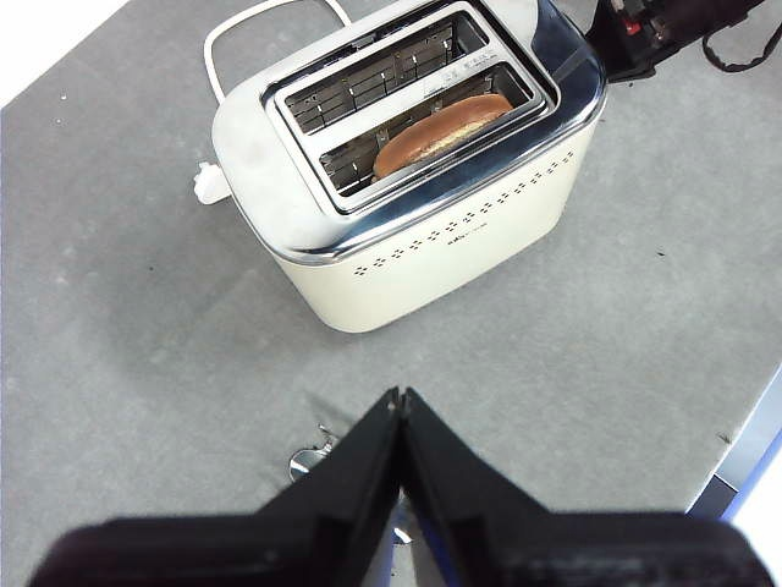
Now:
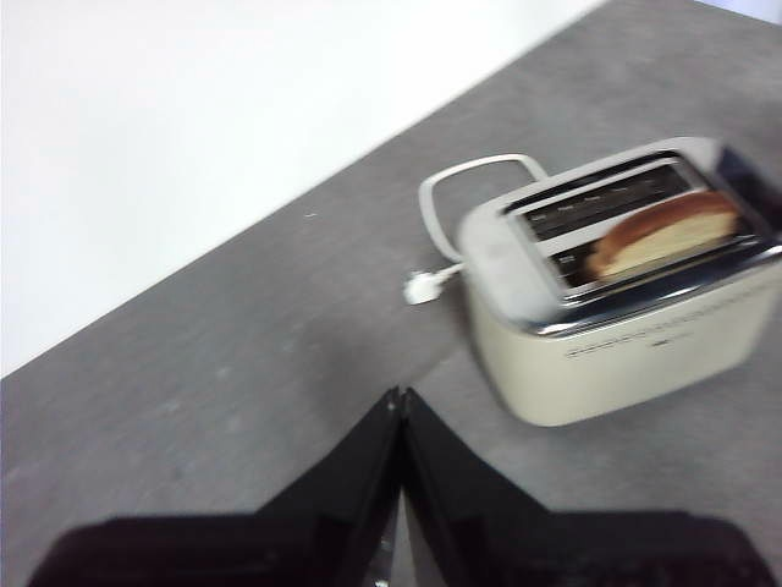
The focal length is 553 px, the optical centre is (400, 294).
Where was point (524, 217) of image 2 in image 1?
[288, 101]
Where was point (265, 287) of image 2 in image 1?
[18, 205]
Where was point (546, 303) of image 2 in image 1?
[320, 222]
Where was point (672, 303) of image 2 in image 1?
[460, 200]
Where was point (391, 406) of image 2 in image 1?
on the gripper
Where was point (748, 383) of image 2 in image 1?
[560, 249]
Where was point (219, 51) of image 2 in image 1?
out of view
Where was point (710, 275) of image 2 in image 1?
[499, 162]
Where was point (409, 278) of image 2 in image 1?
[199, 171]
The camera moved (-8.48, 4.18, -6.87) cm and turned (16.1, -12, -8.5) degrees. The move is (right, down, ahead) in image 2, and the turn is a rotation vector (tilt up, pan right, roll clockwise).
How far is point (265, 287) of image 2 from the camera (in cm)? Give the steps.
Same point in image 1: (18, 205)
Lens distortion: small
Without the rotation = (18, 205) rotated by (-16.1, 12, 8.5) degrees = (178, 322)
Shift in x = 178 − 265 = -87 px
Pixels from centre = 178 − 400 = -222 px
Depth = (focal length × move right − pixels from centre × move ahead) ÷ shift = (553 × (-8.48) − (-222) × (-6.87)) ÷ (-87) = (-4689.44 − 1525.14) ÷ (-87) = -6214.58 ÷ (-87) = 71.4 cm
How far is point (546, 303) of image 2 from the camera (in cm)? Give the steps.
Same point in image 1: (320, 222)
Lens distortion: small
Without the rotation = (320, 222) rotated by (-16.1, 12, 8.5) degrees = (437, 376)
Shift in x = 437 − 546 = -109 px
Pixels from centre = 437 − 400 = 37 px
Depth = (focal length × move right − pixels from centre × move ahead) ÷ shift = (553 × (-8.48) − 37 × (-6.87)) ÷ (-109) = (-4689.44 − (-254.19)) ÷ (-109) = -4435.25 ÷ (-109) = 40.7 cm
